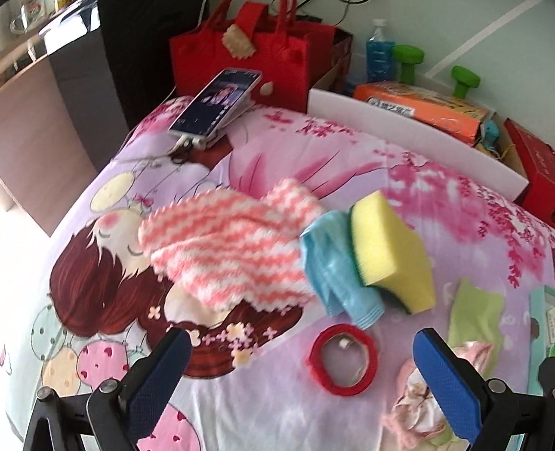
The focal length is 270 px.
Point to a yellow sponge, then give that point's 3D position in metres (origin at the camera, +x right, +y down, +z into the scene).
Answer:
(390, 254), at (0.073, 0.018, 0.159)

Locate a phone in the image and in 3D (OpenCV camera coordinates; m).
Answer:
[216, 103], at (-0.092, -0.181, 0.356)

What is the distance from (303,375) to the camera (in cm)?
18.2

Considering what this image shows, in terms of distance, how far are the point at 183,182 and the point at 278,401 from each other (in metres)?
0.250

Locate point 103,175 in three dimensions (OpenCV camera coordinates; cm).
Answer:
(-24.7, -7.7, 31.1)

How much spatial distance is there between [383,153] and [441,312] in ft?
0.752

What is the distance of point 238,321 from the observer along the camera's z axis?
212mm

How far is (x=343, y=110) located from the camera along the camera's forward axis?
0.392m

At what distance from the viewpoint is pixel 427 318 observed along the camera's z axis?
208mm

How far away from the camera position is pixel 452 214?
0.933ft

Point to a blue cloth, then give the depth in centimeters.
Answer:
[338, 275], 18.3 centimeters

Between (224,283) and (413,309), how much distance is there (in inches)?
6.25

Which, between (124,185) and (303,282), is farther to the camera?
(124,185)

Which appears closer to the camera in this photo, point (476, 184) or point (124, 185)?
point (124, 185)

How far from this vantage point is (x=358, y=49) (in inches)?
21.30

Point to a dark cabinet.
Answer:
[69,100]

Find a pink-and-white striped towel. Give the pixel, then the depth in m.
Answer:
[229, 245], 0.244 m

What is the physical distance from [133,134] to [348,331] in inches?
17.25

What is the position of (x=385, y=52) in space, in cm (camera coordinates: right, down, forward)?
(23.1, -40.6, 47.5)

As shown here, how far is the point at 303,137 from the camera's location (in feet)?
1.179

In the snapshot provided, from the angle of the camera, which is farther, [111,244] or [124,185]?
[124,185]

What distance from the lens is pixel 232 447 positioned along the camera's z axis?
0.147m

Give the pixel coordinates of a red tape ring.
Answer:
(345, 359)
